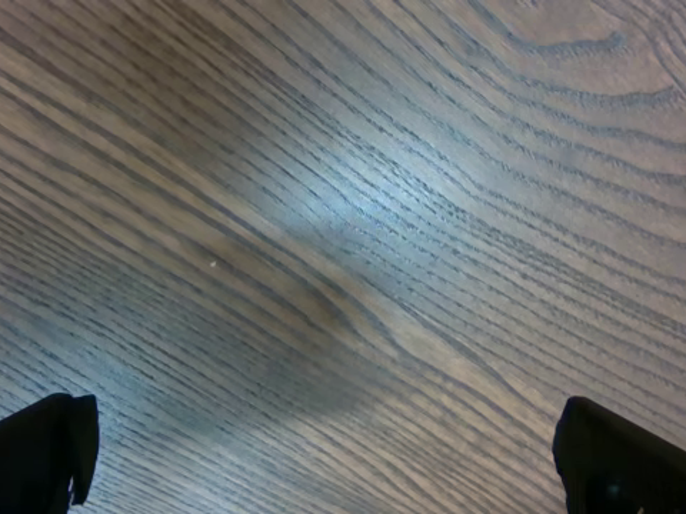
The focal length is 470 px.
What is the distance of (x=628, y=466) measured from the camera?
0.076 metres

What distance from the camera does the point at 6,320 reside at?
0.466ft

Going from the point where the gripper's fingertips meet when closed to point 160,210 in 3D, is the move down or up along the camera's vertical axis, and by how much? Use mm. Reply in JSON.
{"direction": "up", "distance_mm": 49}

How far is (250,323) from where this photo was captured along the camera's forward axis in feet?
0.522

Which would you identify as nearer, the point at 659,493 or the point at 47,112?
the point at 659,493

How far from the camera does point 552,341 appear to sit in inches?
7.30

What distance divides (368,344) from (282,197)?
0.201ft

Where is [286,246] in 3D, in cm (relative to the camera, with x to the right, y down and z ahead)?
(-1.9, -0.4, 15.7)

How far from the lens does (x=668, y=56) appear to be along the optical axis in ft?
0.569

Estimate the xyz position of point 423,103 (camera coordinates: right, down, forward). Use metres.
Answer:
(0.027, -0.051, 0.158)

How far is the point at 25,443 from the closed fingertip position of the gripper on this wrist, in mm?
50

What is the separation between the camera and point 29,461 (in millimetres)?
73

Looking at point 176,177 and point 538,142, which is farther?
point 538,142

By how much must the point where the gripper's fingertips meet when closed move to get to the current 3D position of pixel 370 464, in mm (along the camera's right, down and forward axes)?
(19, 46, 84)

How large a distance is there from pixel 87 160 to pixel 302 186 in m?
0.068

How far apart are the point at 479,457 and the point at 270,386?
90 mm

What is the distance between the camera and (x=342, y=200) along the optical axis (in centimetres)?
15.8

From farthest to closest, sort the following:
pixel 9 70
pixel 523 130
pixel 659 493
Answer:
pixel 523 130 → pixel 9 70 → pixel 659 493

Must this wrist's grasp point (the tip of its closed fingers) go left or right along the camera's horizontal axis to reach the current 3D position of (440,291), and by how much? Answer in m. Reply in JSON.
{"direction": "right", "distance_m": 0.043}

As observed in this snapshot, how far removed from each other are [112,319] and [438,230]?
0.116 m

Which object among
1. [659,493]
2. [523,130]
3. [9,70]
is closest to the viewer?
[659,493]

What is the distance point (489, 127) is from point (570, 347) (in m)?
0.092

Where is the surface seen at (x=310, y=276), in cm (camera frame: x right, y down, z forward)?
(-1.1, 0.7, 16.0)

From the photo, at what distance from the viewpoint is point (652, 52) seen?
172mm

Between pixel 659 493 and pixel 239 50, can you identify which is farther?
pixel 239 50

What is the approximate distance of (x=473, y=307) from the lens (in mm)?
176

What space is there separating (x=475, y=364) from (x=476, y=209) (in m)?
0.059
